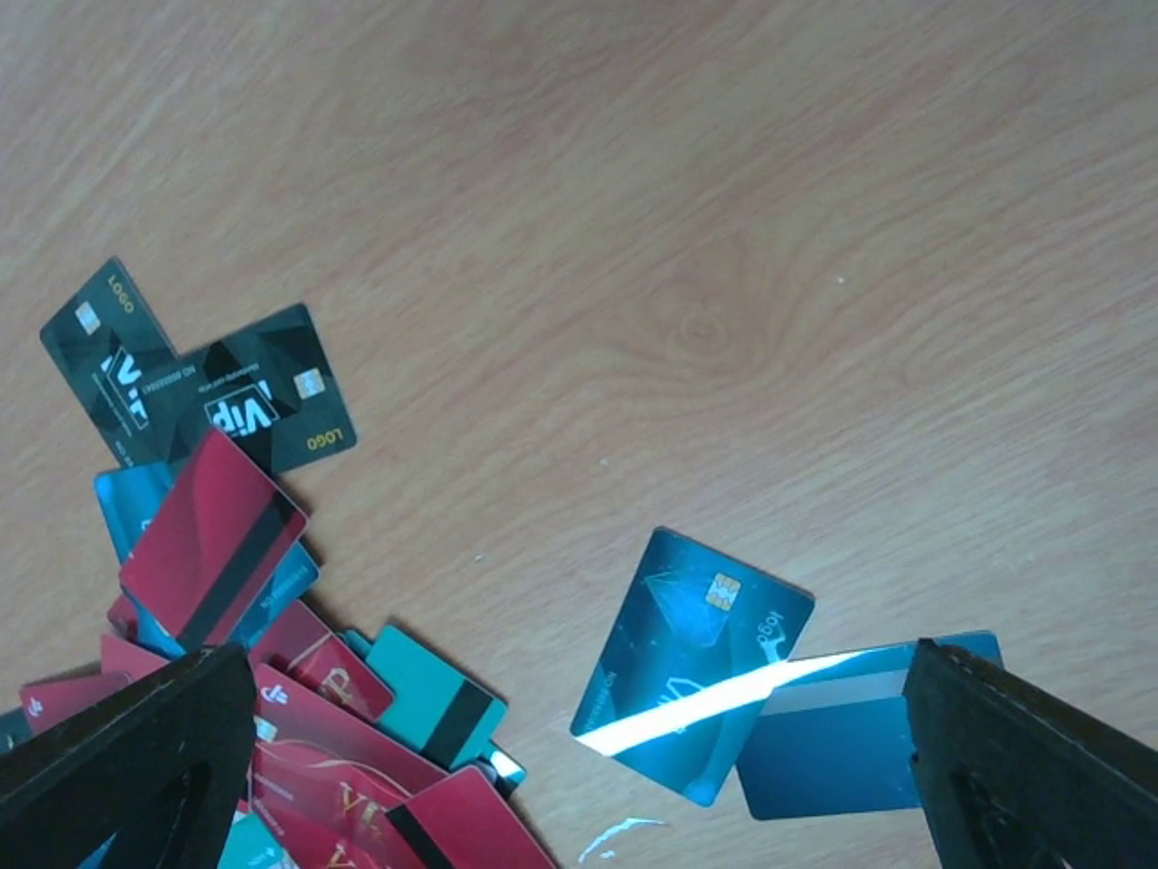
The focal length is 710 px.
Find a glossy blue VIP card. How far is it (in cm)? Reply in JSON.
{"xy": [706, 623], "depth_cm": 22.5}
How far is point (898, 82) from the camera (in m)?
0.18
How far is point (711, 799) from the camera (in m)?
0.24
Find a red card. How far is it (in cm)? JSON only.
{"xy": [223, 529], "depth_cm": 27.0}
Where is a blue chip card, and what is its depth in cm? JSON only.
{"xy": [131, 493], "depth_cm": 28.4}
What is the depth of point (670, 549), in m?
0.23
